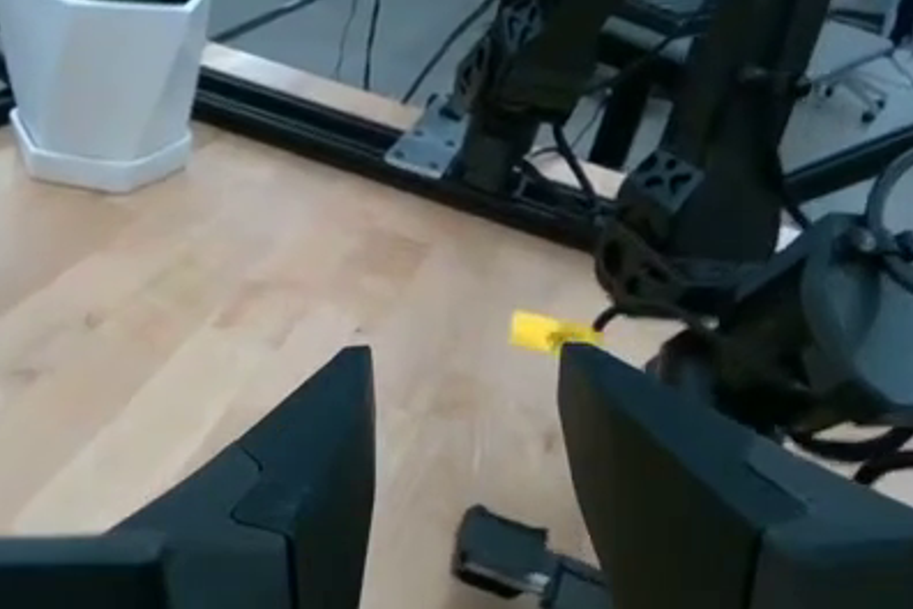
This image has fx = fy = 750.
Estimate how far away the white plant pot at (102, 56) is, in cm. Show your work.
True size ~ 12.5 cm
Opposite edges: (5, 56), (194, 82)
Size in the image = sqrt((194 - 5)**2 + (82 - 56)**2) = 191 px
Depth = focal length * true size / size in the image = 750 * 12.5 / 191 = 49.1 cm
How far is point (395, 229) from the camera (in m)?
0.568
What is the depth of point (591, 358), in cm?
9.9
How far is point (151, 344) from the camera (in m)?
0.415
